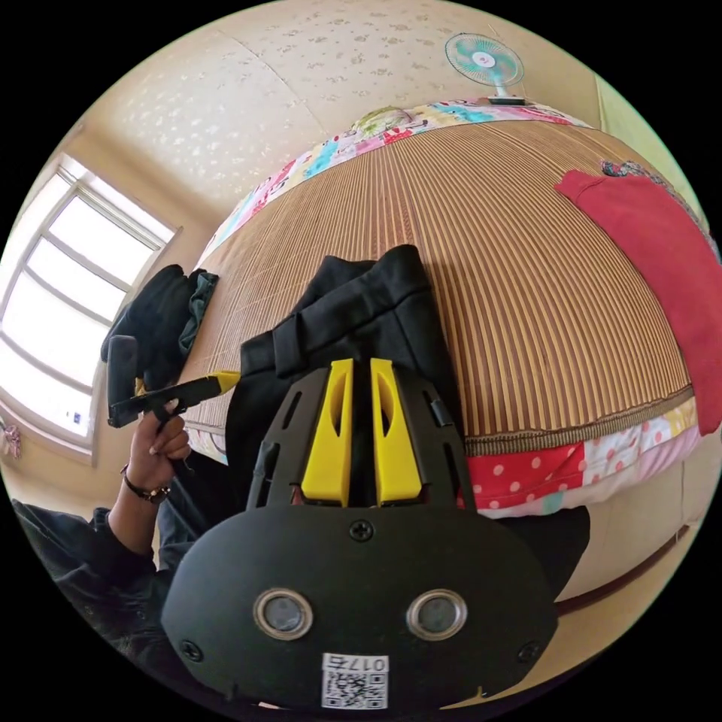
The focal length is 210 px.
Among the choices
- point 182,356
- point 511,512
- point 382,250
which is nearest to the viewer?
point 511,512

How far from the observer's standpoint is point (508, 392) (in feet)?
0.395

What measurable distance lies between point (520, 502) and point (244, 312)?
43.5cm

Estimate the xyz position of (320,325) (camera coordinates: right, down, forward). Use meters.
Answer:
(-0.036, -0.037, 0.170)

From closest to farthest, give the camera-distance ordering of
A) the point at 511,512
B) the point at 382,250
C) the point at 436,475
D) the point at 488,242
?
1. the point at 436,475
2. the point at 511,512
3. the point at 488,242
4. the point at 382,250

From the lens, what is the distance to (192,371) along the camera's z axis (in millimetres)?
374

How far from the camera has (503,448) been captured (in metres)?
0.111

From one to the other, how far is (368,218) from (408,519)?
13.42 inches

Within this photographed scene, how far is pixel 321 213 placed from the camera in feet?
1.149

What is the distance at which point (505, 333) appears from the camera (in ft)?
0.439

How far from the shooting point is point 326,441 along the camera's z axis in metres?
0.075

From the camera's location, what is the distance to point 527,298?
13.3 centimetres

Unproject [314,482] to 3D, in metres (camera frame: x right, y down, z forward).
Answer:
(-0.016, 0.036, 0.061)

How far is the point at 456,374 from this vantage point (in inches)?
5.57

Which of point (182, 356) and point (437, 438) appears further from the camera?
point (182, 356)

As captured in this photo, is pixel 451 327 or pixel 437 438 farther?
pixel 451 327

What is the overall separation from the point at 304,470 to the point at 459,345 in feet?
0.440

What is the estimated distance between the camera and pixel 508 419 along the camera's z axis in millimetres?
115

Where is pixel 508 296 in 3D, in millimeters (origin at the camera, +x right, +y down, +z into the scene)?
(118, -59, 141)

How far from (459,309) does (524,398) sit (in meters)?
0.085

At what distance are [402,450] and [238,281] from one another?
1.668 feet

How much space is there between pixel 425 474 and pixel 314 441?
4.1 cm

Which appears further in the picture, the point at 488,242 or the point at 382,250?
the point at 382,250
